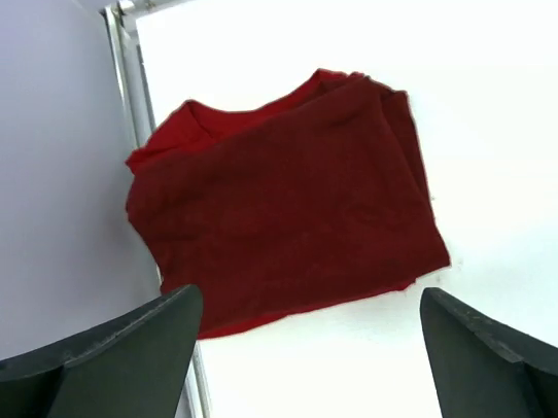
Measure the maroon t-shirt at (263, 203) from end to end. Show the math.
Actual size ≈ 31.2 cm
Edge pixels: (141, 236), (422, 161)
Size in the image = √((422 - 141)² + (236 - 161)²) = 291 px
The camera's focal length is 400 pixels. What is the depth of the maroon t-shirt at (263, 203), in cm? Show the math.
Depth = focal length · actual size / size in the image = 400 · 31.2 / 291 = 42.9 cm
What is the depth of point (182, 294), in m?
0.134
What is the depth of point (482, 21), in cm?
42.9
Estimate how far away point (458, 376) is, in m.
0.107
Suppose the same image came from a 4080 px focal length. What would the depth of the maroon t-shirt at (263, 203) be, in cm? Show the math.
Depth = focal length · actual size / size in the image = 4080 · 31.2 / 291 = 437.4 cm
